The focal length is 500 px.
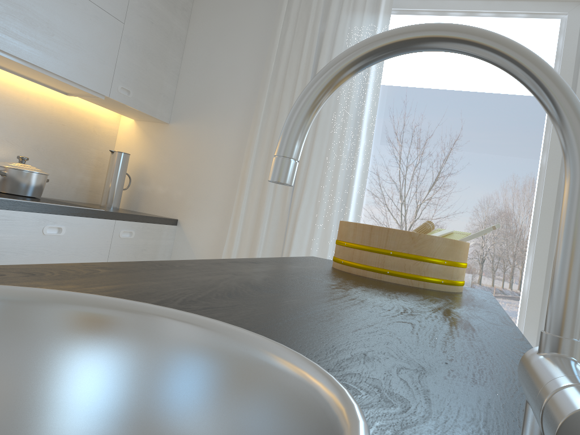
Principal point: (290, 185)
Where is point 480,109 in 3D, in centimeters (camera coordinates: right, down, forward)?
(105, -42, 276)

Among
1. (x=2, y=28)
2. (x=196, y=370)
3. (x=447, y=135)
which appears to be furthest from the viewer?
(x=447, y=135)

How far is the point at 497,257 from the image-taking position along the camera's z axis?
104 inches

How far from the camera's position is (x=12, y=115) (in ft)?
8.60

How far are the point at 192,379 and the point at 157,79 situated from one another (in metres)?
2.87

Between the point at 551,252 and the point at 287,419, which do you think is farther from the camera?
the point at 551,252

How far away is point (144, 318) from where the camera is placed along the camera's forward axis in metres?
0.48

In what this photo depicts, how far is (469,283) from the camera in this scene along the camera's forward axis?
105 inches

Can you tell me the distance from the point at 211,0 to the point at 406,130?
155 centimetres

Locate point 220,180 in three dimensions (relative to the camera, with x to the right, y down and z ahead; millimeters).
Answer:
(-434, -34, 3113)

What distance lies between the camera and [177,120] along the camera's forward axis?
10.7 ft

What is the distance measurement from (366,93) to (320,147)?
394 mm

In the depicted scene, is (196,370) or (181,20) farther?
(181,20)

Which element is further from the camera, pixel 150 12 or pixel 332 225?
pixel 150 12

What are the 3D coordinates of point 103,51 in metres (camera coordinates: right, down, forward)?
(-0.98, -0.71, 2.63)

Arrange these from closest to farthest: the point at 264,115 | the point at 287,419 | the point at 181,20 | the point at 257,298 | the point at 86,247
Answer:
the point at 287,419 → the point at 257,298 → the point at 86,247 → the point at 264,115 → the point at 181,20

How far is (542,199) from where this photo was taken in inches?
101

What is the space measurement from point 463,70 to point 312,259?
1721mm

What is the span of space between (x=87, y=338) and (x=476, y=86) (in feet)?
8.89

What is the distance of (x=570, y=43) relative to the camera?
8.61ft

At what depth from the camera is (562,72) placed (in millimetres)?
2620

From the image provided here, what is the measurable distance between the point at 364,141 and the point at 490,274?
3.20 feet

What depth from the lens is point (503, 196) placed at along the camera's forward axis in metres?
2.67
